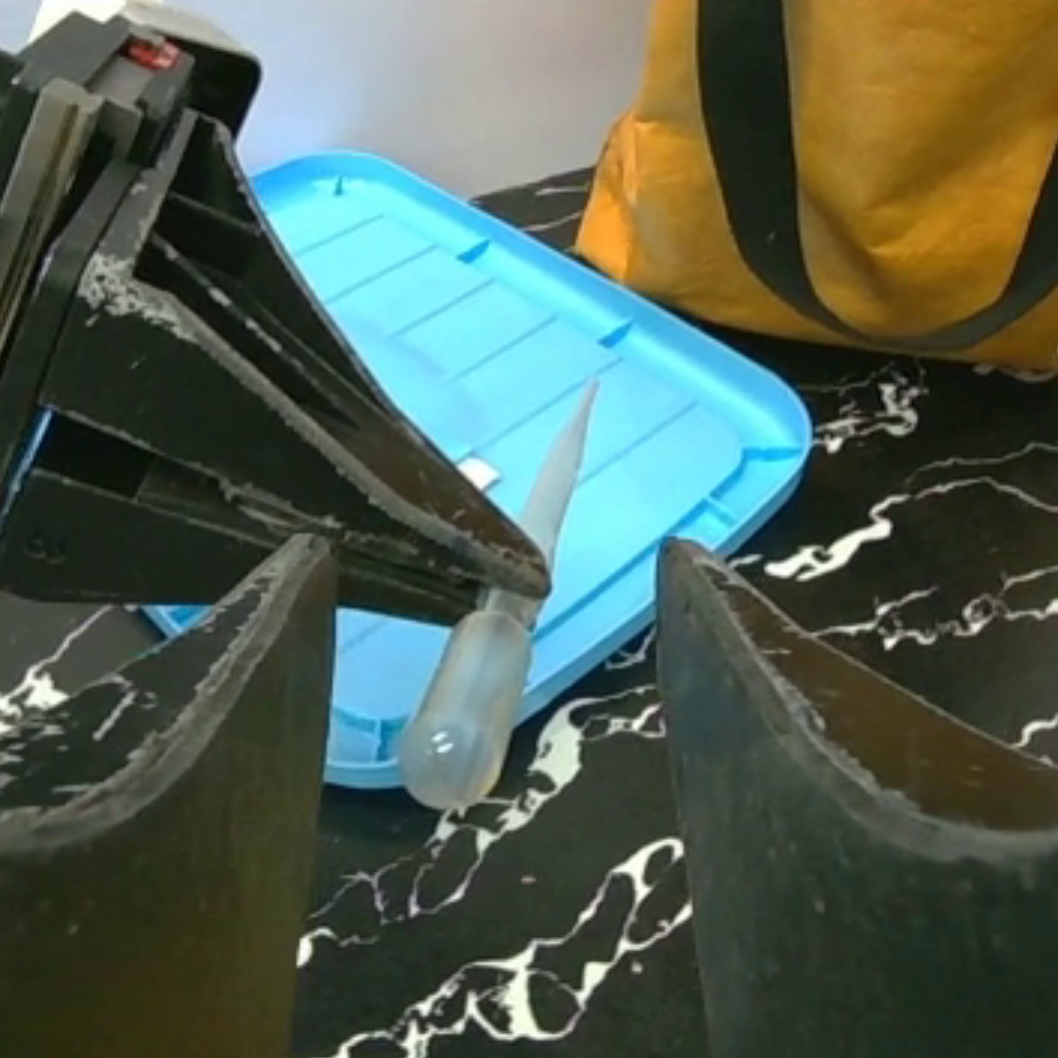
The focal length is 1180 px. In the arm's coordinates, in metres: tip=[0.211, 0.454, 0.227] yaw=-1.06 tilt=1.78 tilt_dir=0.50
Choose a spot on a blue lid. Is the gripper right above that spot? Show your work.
Blue lid: pixel (478, 322)
Where the gripper would land: (508, 668)
Gap right in the picture ≈ -0.025 m
Gap up in the picture ≈ 0.335 m
Picture right, in the arm's axes = (cos(yaw), sin(yaw)) = (cos(-1.06), sin(-1.06)) = (0.489, -0.872)
Picture up, in the arm's axes = (-sin(yaw), cos(yaw)) = (0.872, 0.489)
Move = gap right × picture right + gap up × picture up = -0.025 × (0.489, -0.872) + 0.335 × (0.872, 0.489) = (0.280, 0.186) m
New position = tip + move = (0.211, 0.454) + (0.280, 0.186) = (0.491, 0.640) m
Distance to move = √(0.280² + 0.186²) = 0.336 m
Lined up (within 0.02 m)? 0.336 ≥ 0.02, so no
